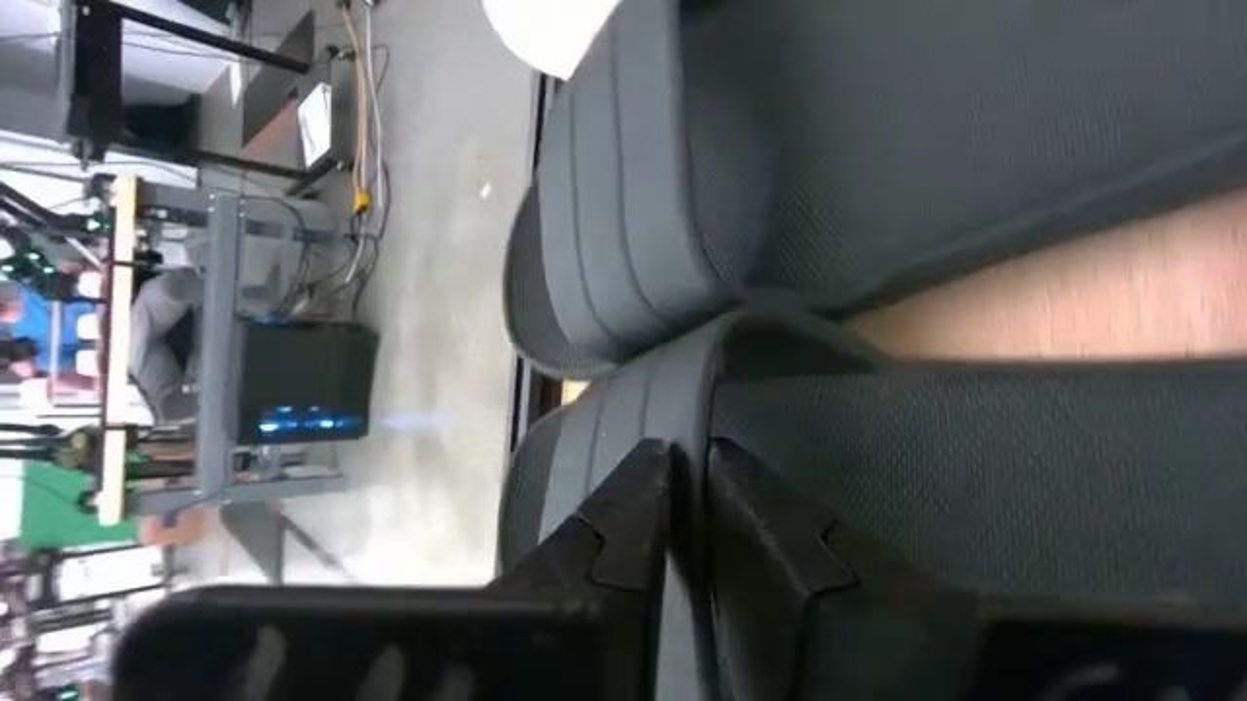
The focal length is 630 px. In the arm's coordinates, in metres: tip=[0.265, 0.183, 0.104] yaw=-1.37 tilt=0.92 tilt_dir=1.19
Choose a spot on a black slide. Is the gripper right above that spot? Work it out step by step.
Black slide: pixel (811, 154)
Spot straight below the gripper: (782, 461)
Error right in the image ~ 0.001 m
Error up in the image ~ 0.069 m
Image right, in the arm's axes = (cos(yaw), sin(yaw)) = (cos(-1.37), sin(-1.37)) = (0.199, -0.980)
Image up, in the arm's axes = (-sin(yaw), cos(yaw)) = (0.980, 0.199)
Move = error right * image right + error up * image up = 0.001 * (0.199, -0.980) + 0.069 * (0.980, 0.199) = (0.068, 0.013) m
Goal = tip + move = (0.265, 0.183) + (0.068, 0.013) = (0.333, 0.196) m
Distance to move = sqrt(0.068**2 + 0.013**2) = 0.069 m
Lined up (within 0.02 m)? 0.069 >= 0.02, so no
